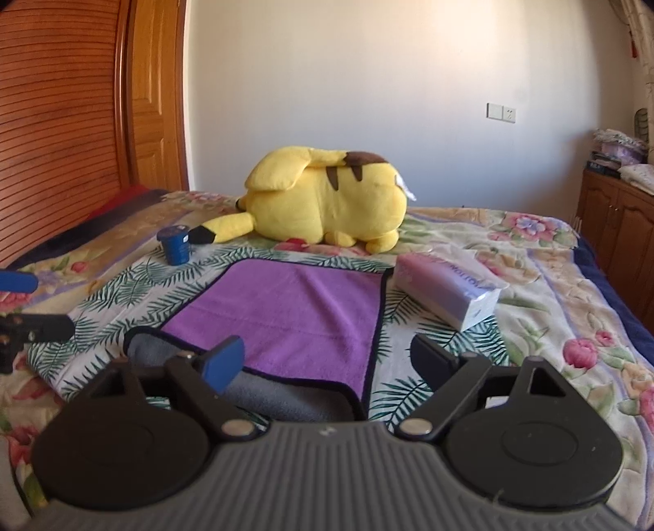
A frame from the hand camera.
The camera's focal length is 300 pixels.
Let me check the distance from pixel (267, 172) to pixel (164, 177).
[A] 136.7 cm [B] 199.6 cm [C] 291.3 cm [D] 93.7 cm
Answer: A
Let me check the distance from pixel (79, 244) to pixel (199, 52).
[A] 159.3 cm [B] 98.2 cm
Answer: A
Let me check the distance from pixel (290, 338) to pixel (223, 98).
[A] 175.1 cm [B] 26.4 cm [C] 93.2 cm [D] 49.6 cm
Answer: A
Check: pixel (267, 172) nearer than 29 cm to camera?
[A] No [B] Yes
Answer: A
